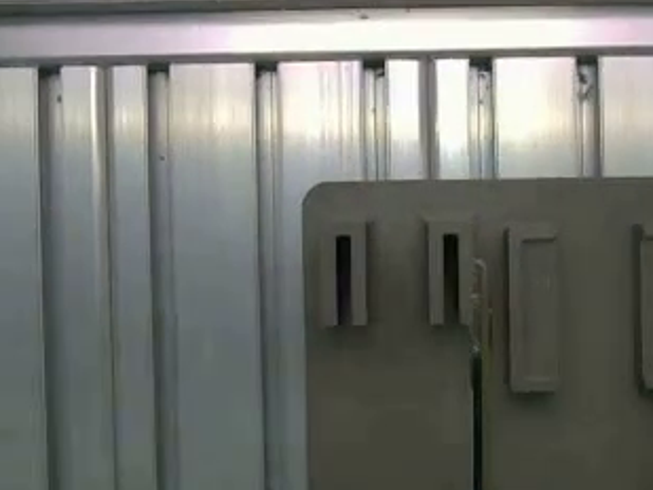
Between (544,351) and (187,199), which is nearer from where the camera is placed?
(544,351)

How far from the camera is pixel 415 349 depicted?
30.2 cm

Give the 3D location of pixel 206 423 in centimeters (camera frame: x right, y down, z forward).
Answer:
(-4.3, 6.6, 31.9)

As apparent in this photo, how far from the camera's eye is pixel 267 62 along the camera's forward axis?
0.315 m

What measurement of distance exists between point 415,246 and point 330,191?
0.036 m

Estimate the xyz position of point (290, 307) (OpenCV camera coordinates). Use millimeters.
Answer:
(-13, 23, 315)

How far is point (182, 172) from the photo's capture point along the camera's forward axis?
0.317 meters

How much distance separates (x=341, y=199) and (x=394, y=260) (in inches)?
1.14

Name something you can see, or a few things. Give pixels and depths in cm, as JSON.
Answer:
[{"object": "grey fixture plate", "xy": [605, 461], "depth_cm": 29.7}]

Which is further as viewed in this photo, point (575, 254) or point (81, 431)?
point (81, 431)

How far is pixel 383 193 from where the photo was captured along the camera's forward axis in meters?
0.302

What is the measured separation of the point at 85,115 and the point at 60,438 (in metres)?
0.120

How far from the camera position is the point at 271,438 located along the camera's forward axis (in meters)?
0.317

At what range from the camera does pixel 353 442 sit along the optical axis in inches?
12.04

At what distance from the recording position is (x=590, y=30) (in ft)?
0.987

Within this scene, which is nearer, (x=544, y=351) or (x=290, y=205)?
(x=544, y=351)

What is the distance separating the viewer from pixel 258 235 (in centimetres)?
31.6

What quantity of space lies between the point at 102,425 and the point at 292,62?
151 millimetres
